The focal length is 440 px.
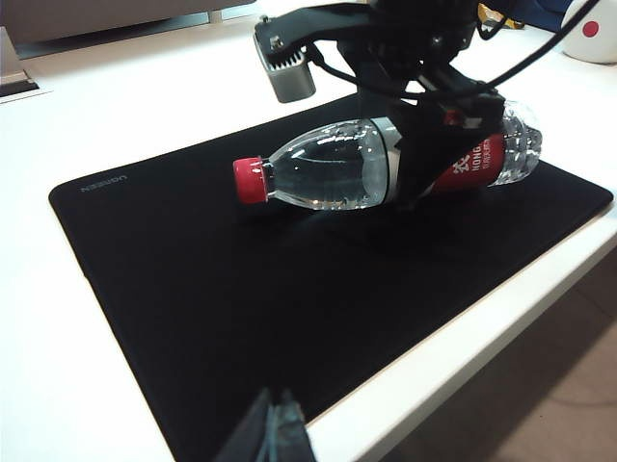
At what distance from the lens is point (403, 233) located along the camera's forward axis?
0.301 meters

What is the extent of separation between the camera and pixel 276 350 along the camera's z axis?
231mm

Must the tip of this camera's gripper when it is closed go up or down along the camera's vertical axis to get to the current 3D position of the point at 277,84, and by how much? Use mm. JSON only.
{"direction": "up", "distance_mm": 122}

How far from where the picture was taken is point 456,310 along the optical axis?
251 mm

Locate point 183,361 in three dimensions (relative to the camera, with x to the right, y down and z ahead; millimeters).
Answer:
(-69, 67, 227)

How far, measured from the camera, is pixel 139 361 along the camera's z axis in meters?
0.228

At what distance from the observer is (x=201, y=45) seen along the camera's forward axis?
0.645m

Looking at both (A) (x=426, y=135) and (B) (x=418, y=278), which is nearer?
(A) (x=426, y=135)

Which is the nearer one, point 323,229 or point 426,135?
point 426,135

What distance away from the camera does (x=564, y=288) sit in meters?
0.278

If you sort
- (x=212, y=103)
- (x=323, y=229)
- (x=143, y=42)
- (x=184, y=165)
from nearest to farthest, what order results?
1. (x=323, y=229)
2. (x=184, y=165)
3. (x=212, y=103)
4. (x=143, y=42)

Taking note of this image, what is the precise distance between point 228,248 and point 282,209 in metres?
0.055

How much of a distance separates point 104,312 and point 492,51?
1.979 ft

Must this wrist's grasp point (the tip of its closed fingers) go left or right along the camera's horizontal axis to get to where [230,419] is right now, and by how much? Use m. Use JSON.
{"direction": "left", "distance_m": 0.030}

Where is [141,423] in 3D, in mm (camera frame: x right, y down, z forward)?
(-82, 90, 206)

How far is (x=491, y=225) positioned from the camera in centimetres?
30.8

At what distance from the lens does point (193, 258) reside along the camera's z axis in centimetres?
28.5

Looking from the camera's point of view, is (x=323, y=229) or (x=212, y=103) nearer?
(x=323, y=229)

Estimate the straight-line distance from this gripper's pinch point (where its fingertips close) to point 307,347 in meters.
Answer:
0.139

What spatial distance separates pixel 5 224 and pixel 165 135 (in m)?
0.161

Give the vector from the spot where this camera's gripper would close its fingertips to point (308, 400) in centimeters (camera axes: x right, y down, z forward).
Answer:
(0.6, 4.3, 11.5)

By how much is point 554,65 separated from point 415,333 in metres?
0.506

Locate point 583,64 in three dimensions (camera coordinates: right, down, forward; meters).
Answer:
(0.353, -0.222, 0.580)

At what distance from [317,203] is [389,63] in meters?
0.097

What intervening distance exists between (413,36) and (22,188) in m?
0.323

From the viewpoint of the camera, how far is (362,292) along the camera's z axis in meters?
0.261

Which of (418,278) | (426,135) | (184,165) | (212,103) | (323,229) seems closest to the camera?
(426,135)
